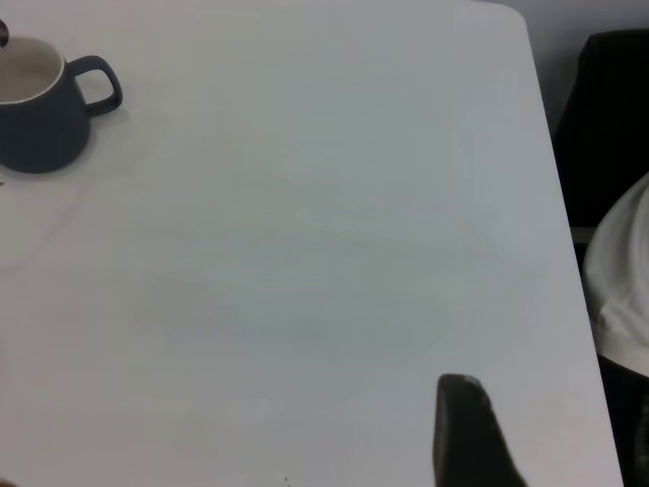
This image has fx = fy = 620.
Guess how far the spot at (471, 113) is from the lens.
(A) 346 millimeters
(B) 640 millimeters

(B)

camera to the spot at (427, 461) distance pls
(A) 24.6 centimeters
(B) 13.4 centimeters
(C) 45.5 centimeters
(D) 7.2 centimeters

(C)

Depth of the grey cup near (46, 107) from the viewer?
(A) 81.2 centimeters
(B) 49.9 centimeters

(B)

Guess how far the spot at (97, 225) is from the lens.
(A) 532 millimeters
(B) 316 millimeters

(A)

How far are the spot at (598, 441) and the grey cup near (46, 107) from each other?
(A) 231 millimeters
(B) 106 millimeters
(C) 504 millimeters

(C)

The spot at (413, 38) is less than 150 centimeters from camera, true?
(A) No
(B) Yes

(B)

